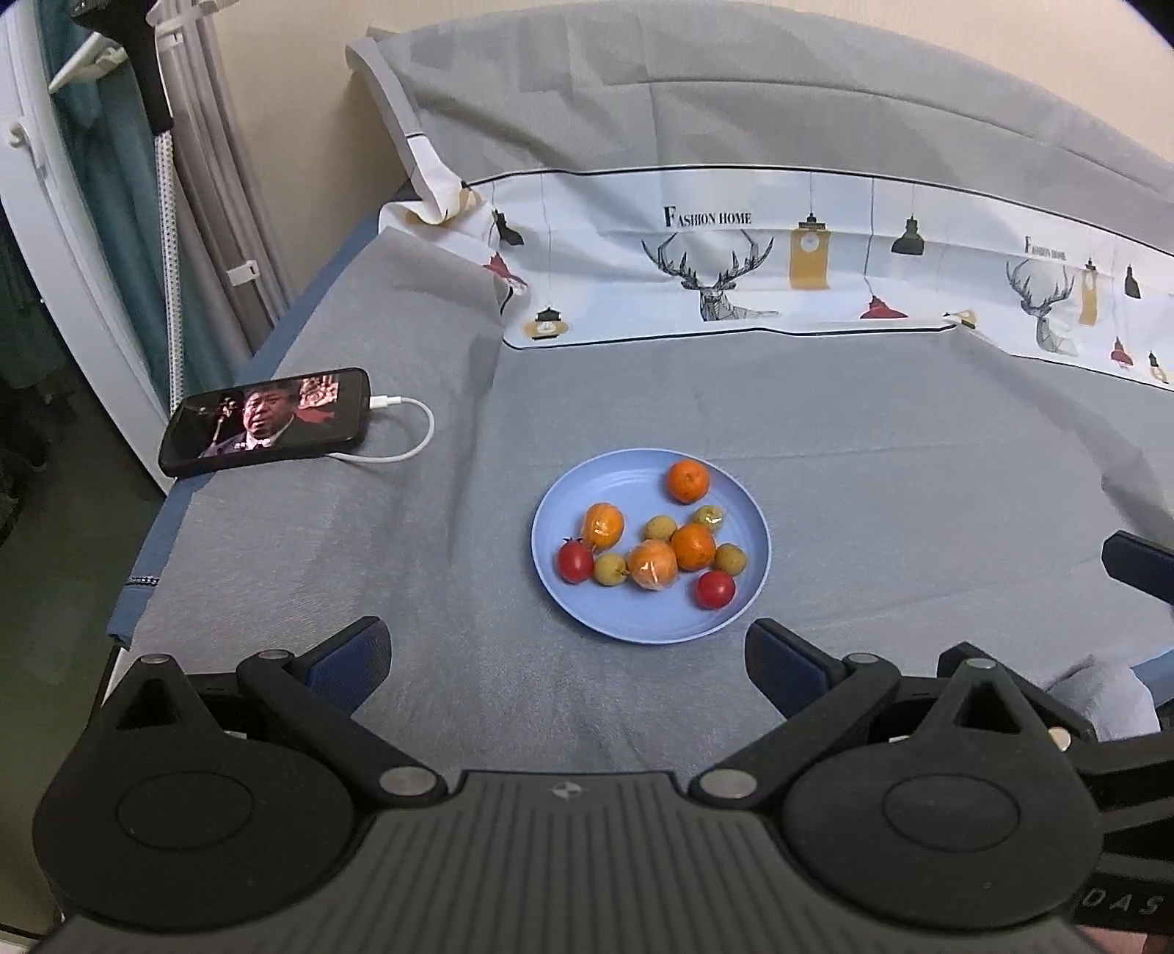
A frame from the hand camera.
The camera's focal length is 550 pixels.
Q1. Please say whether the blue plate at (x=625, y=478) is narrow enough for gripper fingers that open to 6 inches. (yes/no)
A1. No.

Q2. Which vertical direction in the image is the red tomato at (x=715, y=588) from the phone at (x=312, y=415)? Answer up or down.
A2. down

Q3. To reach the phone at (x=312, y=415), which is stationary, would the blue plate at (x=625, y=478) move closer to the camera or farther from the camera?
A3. closer

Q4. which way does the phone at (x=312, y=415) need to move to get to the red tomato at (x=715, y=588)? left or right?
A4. right

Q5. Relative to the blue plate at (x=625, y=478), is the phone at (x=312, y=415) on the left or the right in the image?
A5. left

